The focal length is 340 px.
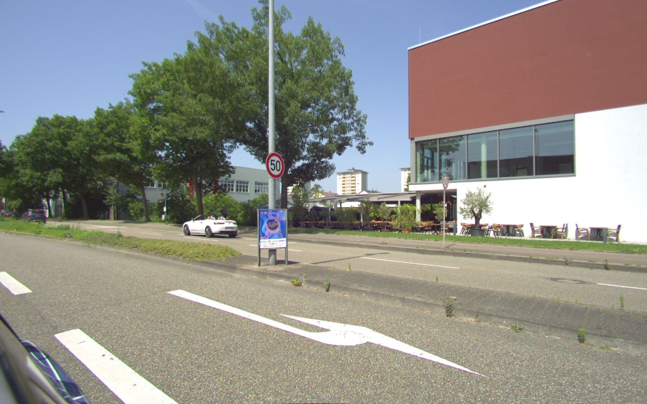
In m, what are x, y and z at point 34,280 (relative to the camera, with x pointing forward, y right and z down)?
(7.07, -5.97, 1.63)

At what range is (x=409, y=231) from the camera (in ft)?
74.0

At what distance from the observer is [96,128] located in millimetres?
36455

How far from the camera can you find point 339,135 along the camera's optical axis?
65.6ft

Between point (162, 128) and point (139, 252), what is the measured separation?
1893 centimetres

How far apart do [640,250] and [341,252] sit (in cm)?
1052

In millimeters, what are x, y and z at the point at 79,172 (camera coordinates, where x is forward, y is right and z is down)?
(52583, -37390, -4278)

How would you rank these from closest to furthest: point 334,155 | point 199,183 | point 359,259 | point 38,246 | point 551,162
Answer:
point 359,259
point 38,246
point 334,155
point 199,183
point 551,162

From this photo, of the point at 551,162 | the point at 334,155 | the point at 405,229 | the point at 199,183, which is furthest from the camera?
the point at 551,162

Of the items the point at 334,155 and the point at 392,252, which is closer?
the point at 392,252

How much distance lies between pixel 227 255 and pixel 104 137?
3569cm

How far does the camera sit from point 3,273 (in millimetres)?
7996

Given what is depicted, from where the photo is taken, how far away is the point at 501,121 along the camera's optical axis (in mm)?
22317

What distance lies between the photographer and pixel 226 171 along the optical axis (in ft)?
108

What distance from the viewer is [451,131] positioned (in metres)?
24.4

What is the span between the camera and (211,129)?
64.8 ft

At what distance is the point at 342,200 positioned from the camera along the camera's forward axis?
107 ft

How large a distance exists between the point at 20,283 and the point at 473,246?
1477cm

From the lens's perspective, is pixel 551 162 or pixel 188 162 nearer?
pixel 188 162

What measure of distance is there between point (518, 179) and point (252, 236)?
1726 centimetres

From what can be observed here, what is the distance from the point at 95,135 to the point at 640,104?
44.1 metres

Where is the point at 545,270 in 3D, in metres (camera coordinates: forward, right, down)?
(9.05, 6.10, 1.84)

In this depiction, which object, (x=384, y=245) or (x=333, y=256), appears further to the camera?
(x=384, y=245)
